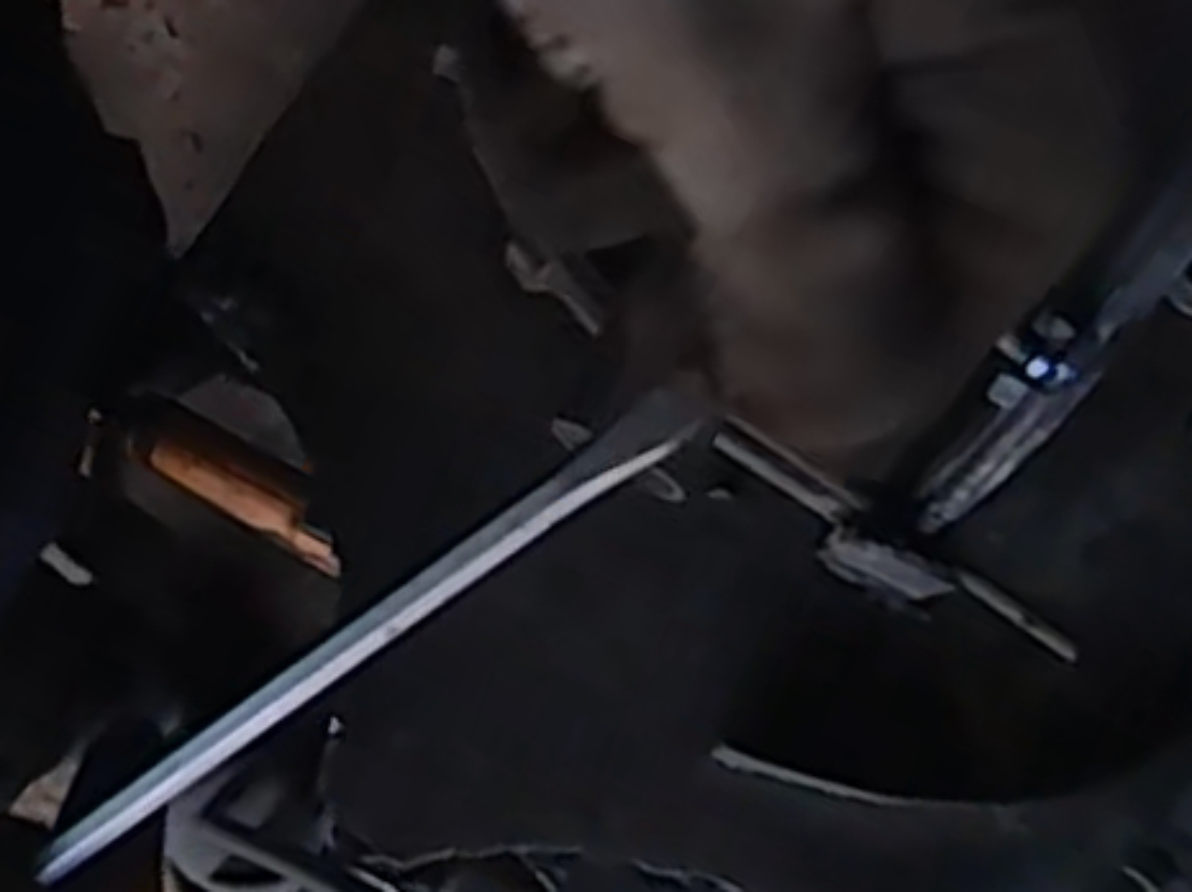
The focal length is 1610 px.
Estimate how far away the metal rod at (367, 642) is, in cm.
24.7
